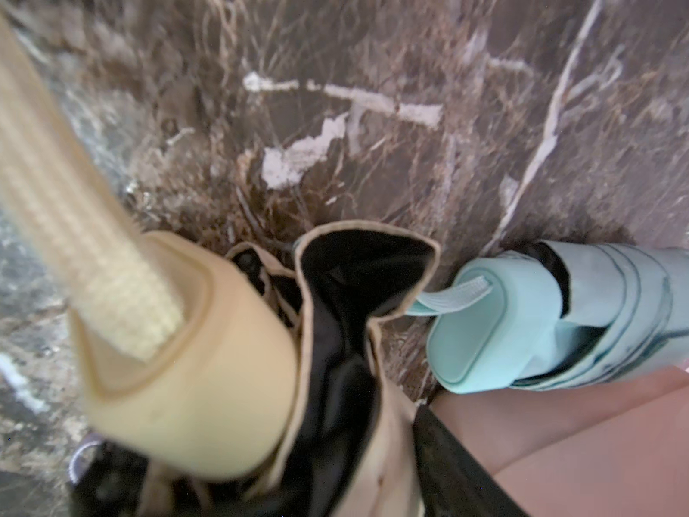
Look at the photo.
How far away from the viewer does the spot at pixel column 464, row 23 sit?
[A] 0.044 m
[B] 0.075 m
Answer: B
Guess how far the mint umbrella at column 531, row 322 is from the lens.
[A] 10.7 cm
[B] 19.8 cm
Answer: A
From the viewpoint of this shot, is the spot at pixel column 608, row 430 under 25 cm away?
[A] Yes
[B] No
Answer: A
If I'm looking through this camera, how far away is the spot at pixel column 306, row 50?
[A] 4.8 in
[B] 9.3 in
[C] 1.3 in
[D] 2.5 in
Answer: D
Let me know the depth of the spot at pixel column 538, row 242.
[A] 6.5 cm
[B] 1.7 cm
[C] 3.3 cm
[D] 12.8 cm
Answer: D
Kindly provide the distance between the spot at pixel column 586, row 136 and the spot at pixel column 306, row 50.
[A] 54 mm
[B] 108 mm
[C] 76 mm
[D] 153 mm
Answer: B
